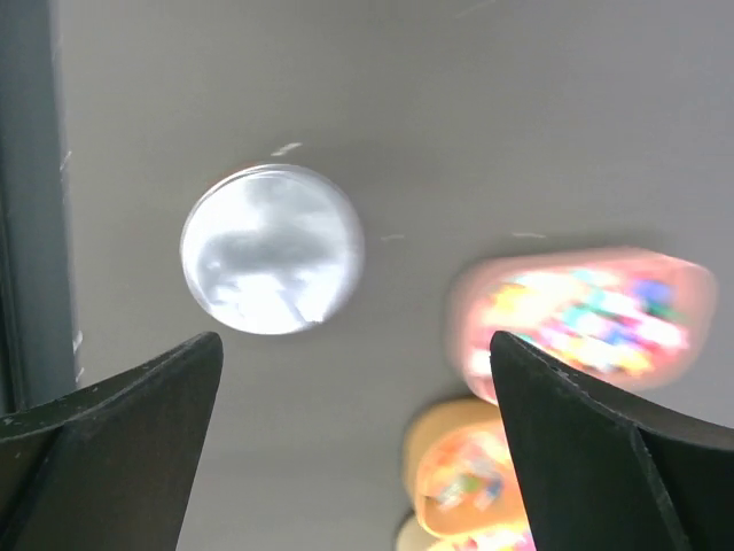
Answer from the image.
Let me check the distance from the silver lid at 272,248 to pixel 486,441.
[A] 26.2 centimetres [B] 38.3 centimetres
Answer: A
What depth does the camera see pixel 712,191 at?
[A] 244.5 centimetres [B] 131.7 centimetres [C] 38.2 centimetres [D] 70.9 centimetres
Answer: C
What's the length of the vector from pixel 17,198 to pixel 372,238?
[A] 20.9 centimetres [B] 5.7 centimetres [C] 10.9 centimetres [D] 2.9 centimetres
Answer: A
Is pixel 17,198 out past 20 centimetres from the camera?
[A] No [B] Yes
Answer: B
what is distance of the silver lid at 272,248 to the camera
[A] 13.9 centimetres [B] 22.0 centimetres [C] 8.8 centimetres [D] 5.5 centimetres
Answer: B
Estimate the distance that separates pixel 549,158 and pixel 712,191.
[A] 2.2 centimetres [B] 4.3 centimetres [C] 8.6 centimetres [D] 17.2 centimetres
Answer: D
